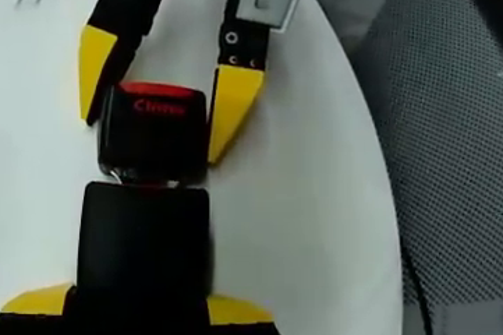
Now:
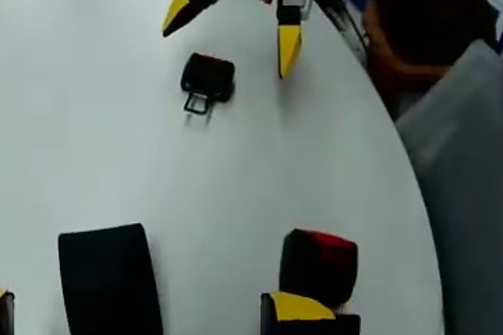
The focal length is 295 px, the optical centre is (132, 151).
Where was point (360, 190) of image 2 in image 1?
hidden
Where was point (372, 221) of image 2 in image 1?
hidden
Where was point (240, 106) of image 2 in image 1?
out of view
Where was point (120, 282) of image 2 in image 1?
out of view
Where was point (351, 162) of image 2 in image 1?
hidden
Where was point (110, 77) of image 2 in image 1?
out of view
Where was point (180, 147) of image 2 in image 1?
[6, 28]
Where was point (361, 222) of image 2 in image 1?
hidden
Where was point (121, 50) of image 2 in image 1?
out of view
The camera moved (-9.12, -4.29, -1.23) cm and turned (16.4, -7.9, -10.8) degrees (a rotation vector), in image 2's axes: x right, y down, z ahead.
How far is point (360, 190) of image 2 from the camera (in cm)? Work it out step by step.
In image 1: hidden, so can't triangulate
Depth by eye ≈ 20.4 cm
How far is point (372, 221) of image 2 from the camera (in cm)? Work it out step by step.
In image 1: hidden, so can't triangulate
Depth by eye ≈ 18.3 cm
